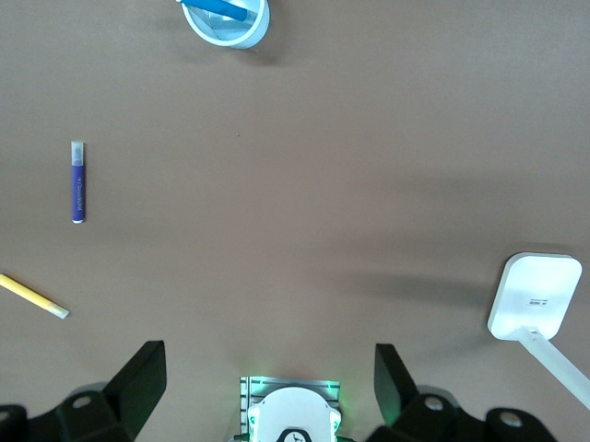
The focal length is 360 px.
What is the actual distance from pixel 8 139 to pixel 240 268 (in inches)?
15.68

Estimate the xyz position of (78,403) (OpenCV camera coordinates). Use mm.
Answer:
(-64, 53, 103)

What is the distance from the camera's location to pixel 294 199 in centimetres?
55.5

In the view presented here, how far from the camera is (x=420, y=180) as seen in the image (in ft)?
1.77

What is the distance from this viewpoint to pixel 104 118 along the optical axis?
0.52 m

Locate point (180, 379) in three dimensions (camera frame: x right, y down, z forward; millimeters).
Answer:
(-228, 307, 690)

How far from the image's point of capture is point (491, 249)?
579 millimetres

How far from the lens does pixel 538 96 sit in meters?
0.49

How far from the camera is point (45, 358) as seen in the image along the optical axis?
2.221 ft

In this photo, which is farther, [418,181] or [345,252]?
[345,252]

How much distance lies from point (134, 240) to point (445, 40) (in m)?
0.55

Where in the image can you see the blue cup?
(248, 31)

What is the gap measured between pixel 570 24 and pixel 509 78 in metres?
0.09

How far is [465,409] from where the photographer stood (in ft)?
2.30

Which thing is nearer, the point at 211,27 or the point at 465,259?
the point at 211,27

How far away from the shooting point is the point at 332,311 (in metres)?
0.63

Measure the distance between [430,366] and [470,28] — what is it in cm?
56.3

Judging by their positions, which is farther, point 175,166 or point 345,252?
point 345,252
